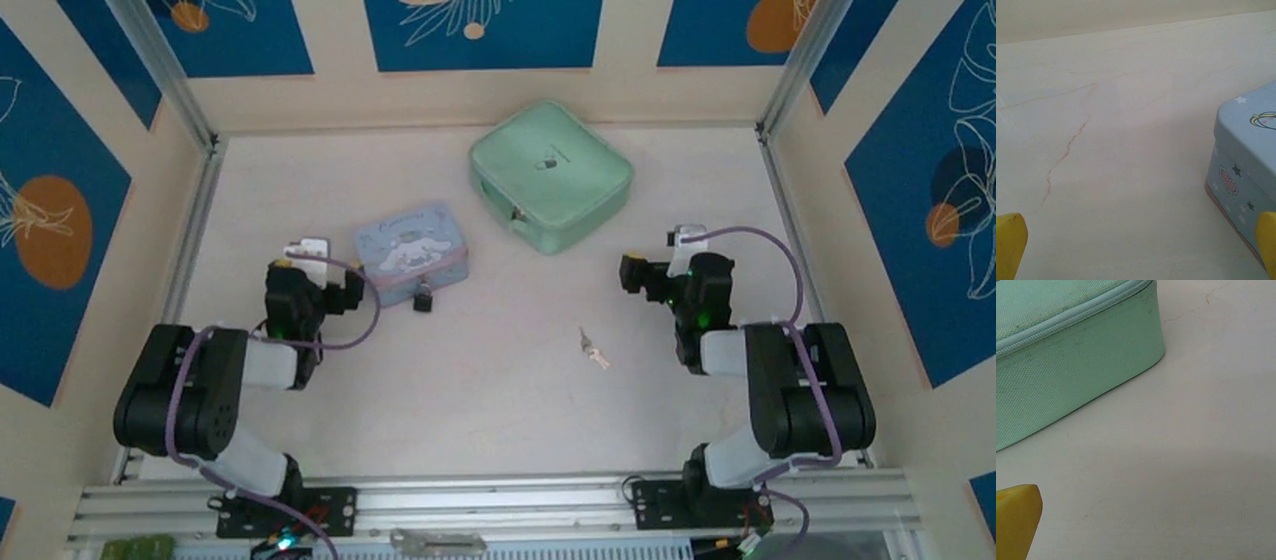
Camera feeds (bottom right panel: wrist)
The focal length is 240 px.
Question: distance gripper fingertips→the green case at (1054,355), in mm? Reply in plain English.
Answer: Around 134mm to the green case at (1054,355).

